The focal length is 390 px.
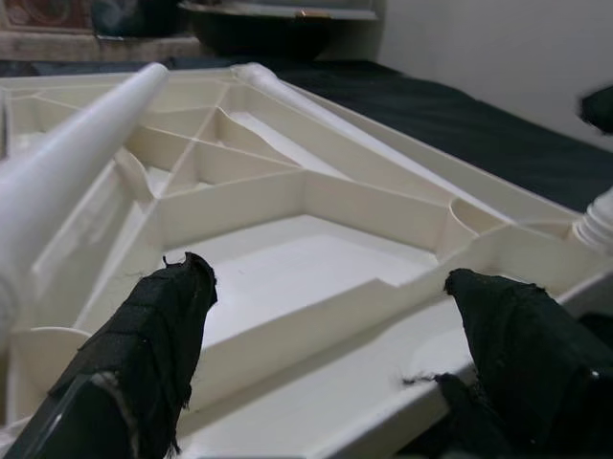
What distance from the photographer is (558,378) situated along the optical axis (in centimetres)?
6.5

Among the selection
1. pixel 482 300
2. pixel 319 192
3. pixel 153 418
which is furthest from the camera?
pixel 319 192

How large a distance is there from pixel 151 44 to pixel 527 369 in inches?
44.52

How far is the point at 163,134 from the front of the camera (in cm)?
31.6

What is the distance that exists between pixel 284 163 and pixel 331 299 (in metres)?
0.14

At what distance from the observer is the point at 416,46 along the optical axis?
0.83 metres

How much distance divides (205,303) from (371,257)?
0.508 ft

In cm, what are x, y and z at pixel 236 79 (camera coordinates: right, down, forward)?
(-9.8, -19.7, 51.1)

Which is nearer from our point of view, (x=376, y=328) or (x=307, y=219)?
(x=376, y=328)

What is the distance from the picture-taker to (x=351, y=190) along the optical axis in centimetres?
26.2

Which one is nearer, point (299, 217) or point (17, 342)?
point (17, 342)

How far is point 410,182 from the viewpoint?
0.922ft

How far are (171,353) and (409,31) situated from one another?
917 millimetres

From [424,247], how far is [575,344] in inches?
7.18

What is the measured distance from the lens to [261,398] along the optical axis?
6.09 inches

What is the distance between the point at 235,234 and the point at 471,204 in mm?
149

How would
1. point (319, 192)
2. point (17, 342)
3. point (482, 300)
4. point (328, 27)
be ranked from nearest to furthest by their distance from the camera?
point (482, 300) → point (17, 342) → point (319, 192) → point (328, 27)

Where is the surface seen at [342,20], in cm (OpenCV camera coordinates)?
(6.8, -45.8, 85.0)

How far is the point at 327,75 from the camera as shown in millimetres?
759

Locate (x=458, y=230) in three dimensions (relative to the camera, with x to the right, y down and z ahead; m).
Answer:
(0.084, 0.000, 0.224)

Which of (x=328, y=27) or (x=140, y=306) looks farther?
(x=328, y=27)

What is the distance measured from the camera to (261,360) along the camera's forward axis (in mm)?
161

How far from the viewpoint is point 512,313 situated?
7.8cm
